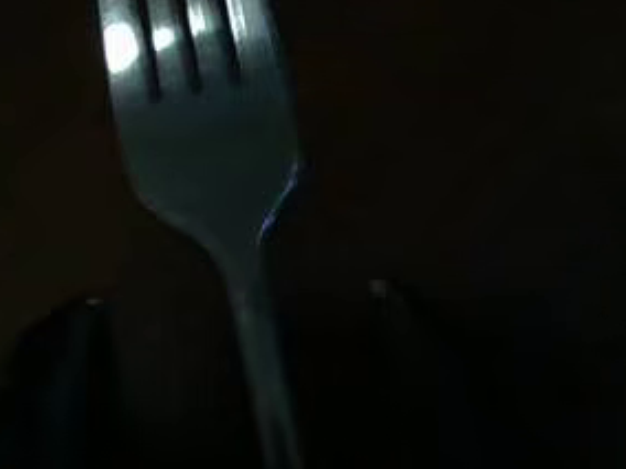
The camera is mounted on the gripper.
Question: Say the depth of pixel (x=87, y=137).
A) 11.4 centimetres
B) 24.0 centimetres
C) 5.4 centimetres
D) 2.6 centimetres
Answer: A

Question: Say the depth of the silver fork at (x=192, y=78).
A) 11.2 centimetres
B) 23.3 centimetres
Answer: A

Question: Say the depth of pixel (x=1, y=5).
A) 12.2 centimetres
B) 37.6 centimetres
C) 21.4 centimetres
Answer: A

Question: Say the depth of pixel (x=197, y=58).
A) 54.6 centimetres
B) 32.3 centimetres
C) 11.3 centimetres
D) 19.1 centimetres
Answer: C

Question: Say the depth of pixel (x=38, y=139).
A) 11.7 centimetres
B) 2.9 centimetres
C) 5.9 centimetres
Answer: A

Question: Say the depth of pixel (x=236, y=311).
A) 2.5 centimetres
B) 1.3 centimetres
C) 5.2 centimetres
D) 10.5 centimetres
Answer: D

